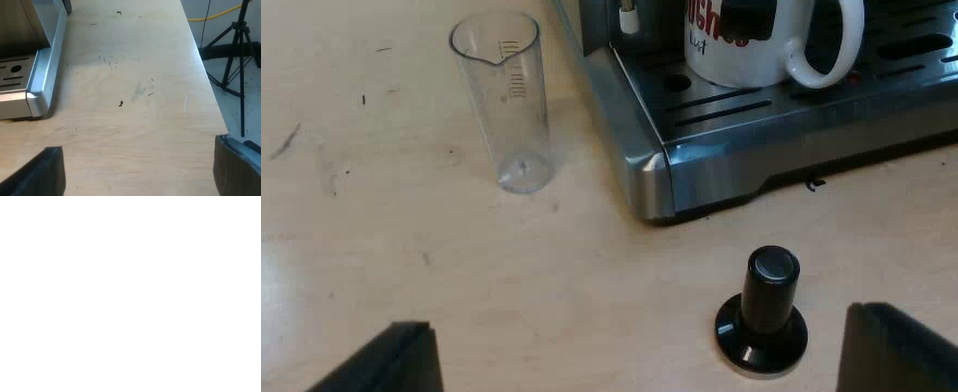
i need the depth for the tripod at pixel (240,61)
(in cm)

approx. 124.5 cm

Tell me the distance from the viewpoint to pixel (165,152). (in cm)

approx. 36.7 cm

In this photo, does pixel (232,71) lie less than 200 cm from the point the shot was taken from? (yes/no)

yes

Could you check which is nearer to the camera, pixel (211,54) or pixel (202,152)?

pixel (202,152)

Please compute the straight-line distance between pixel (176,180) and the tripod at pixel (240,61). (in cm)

approx. 106.7 cm

